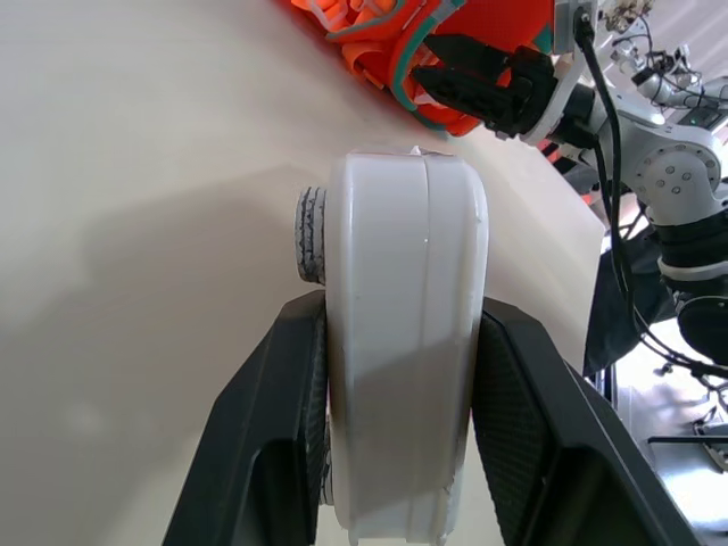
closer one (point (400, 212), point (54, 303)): Point (400, 212)
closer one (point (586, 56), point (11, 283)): Point (11, 283)
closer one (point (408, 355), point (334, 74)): Point (408, 355)
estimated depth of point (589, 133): 0.33 m
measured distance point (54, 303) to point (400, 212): 0.14 m
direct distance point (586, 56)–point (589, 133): 0.06 m
